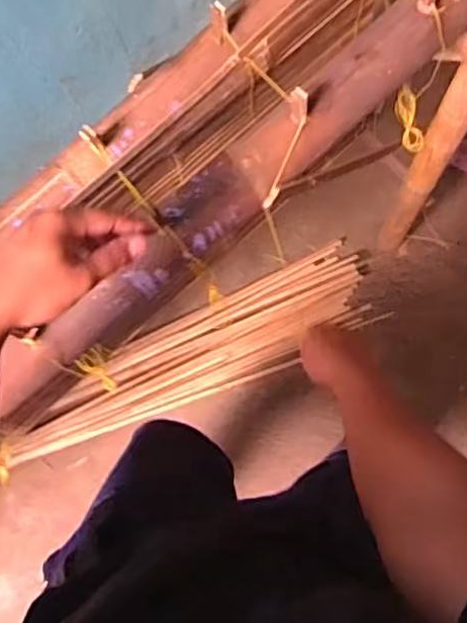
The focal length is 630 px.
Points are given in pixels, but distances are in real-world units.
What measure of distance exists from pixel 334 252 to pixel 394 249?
0.148 m

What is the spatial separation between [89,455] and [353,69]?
1163 mm

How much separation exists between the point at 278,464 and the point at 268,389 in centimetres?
19.3

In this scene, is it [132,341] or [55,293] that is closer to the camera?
[55,293]

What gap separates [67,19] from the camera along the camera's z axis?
90.3 centimetres

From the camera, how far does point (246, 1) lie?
71.3 centimetres

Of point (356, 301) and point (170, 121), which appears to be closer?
point (170, 121)

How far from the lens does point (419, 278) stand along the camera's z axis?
1.568m

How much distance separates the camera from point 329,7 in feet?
2.360

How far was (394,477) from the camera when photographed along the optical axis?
515 millimetres

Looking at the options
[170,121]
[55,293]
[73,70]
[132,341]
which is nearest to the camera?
[55,293]

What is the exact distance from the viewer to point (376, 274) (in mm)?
1552

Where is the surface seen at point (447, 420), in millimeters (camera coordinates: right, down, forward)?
(521, 265, 1543)

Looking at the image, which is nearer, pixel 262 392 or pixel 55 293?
pixel 55 293

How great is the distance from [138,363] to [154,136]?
90.4cm

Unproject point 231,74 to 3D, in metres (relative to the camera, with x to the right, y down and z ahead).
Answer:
(-0.002, -0.260, 0.683)

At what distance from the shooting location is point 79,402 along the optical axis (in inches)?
59.19

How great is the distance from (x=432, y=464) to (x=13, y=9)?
75.6 centimetres

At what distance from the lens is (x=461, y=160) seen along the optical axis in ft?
5.114

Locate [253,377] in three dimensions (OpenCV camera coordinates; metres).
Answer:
(0.049, 0.164, 1.565)

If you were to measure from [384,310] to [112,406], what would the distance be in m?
0.707

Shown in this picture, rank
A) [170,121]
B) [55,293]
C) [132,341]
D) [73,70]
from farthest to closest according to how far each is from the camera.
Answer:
[132,341] → [73,70] → [170,121] → [55,293]

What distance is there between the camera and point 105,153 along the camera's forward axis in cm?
69.9
